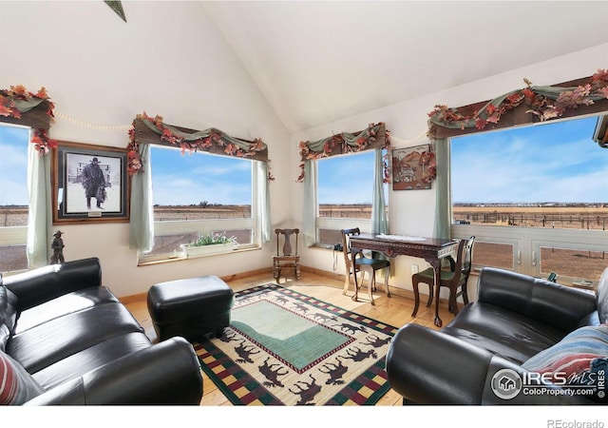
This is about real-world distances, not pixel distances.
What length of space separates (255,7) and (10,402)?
13.5 ft

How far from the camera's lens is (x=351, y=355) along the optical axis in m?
2.08

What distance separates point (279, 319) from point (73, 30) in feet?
12.8

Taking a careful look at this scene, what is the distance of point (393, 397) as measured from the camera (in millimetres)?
1612

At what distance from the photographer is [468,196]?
3062 mm

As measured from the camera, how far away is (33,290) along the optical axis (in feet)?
6.61

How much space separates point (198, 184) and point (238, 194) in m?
0.70

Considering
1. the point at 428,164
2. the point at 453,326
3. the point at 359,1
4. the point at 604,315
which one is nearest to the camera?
the point at 604,315

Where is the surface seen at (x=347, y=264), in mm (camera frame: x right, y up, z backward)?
(581, -683, -3459)

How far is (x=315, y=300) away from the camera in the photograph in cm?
331

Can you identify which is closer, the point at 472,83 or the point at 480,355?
the point at 480,355

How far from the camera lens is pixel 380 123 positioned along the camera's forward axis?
11.9 feet

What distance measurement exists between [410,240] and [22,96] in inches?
167

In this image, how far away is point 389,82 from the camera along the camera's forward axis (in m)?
3.33

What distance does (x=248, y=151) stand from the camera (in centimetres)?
420

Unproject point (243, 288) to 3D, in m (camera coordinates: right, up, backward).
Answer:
(-0.88, -1.09, -3.76)

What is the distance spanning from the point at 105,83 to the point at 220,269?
2802 millimetres

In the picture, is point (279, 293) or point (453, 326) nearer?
point (453, 326)

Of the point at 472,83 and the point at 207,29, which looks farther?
the point at 207,29

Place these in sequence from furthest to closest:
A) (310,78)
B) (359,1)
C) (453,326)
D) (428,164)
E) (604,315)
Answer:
(310,78), (428,164), (359,1), (453,326), (604,315)

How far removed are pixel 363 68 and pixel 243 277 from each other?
355 centimetres

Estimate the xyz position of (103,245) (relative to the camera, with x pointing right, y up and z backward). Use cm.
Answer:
(-239, -38, -307)

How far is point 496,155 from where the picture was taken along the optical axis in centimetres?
288
